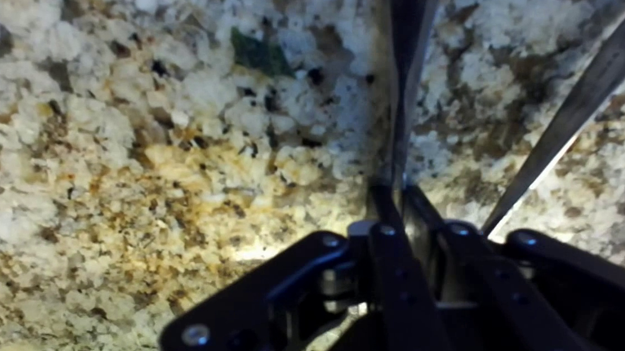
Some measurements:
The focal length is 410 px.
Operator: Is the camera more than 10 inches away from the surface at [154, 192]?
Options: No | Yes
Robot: No
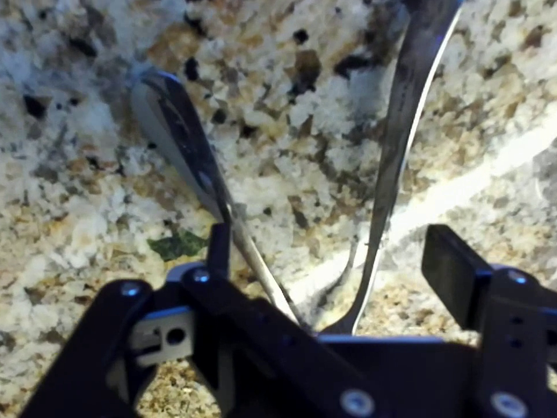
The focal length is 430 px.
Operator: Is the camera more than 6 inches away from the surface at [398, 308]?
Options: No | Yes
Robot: Yes
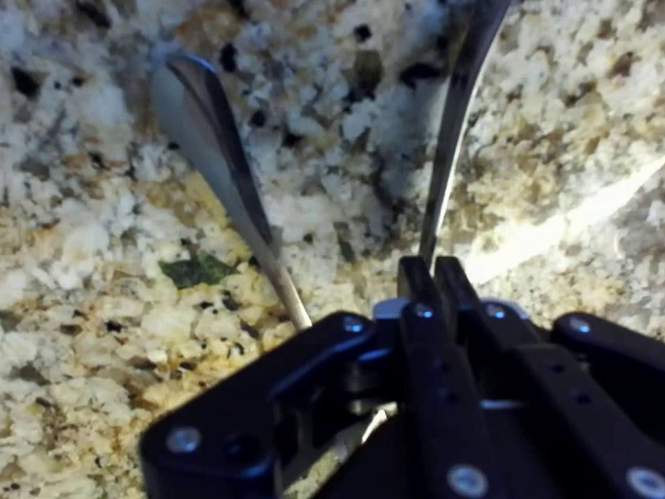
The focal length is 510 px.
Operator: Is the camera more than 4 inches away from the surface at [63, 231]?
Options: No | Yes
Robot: Yes
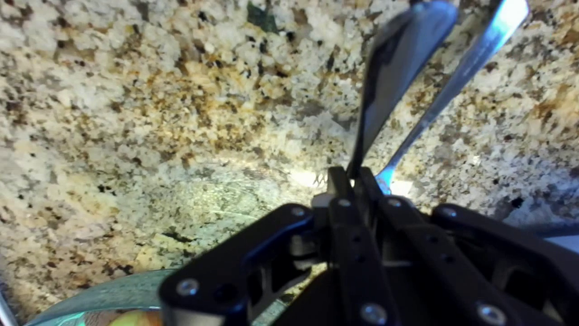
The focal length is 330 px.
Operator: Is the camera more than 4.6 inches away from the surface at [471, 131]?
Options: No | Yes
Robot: Yes
